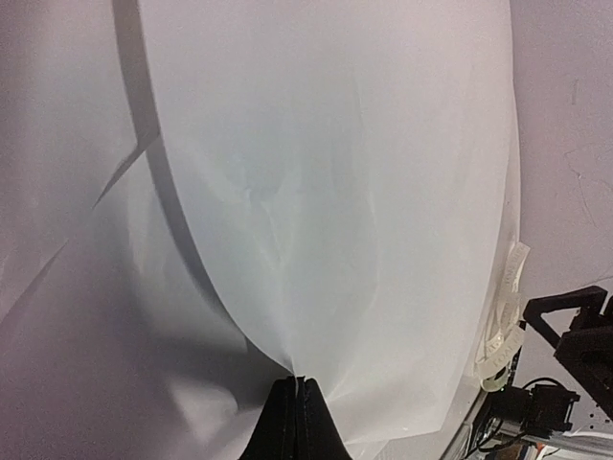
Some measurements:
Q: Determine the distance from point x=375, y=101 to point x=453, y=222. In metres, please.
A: 0.124 metres.
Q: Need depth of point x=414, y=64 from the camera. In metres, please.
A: 0.167 metres.
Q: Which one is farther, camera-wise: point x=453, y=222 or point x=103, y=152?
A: Point x=453, y=222.
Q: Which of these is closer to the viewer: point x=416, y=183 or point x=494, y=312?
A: Point x=416, y=183.
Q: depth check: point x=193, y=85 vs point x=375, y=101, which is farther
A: Point x=375, y=101.
